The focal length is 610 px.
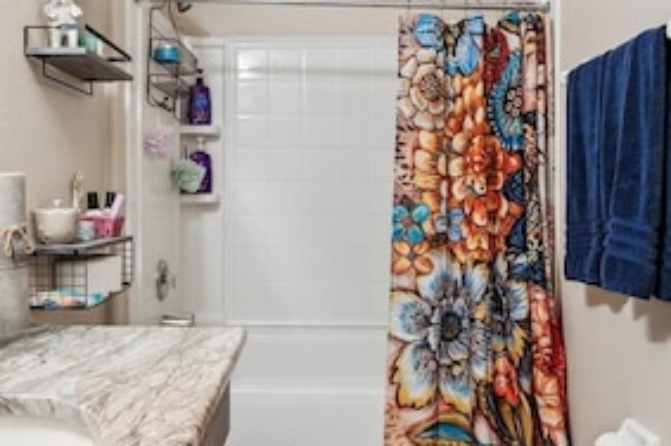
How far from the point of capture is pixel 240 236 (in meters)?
2.91

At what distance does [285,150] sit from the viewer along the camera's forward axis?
114 inches

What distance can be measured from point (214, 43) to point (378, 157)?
95cm

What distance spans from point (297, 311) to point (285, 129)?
2.87ft

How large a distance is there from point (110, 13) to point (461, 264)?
4.75ft

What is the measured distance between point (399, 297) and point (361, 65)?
1.27 meters

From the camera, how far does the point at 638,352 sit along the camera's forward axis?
1.61m

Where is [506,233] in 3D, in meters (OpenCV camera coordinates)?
(0.57, 0.03, 2.11)

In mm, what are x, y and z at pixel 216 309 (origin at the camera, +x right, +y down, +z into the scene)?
(-573, 408, 2903)

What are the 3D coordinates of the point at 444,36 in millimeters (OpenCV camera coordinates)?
(371, -647, 2105)

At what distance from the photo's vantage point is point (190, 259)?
289 centimetres

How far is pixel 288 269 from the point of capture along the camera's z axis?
2.92m

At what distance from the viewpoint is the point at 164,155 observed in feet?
7.97

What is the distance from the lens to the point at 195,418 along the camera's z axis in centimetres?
81

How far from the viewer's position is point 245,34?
2.86m

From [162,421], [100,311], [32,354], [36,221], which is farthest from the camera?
[100,311]

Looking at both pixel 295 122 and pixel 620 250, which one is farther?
pixel 295 122

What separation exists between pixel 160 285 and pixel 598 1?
181cm

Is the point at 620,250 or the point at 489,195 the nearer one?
the point at 620,250

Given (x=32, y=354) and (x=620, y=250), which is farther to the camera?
(x=620, y=250)

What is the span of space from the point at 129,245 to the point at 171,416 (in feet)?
3.78

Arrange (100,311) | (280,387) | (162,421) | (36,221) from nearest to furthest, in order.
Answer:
(162,421)
(36,221)
(100,311)
(280,387)

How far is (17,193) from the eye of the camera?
120cm
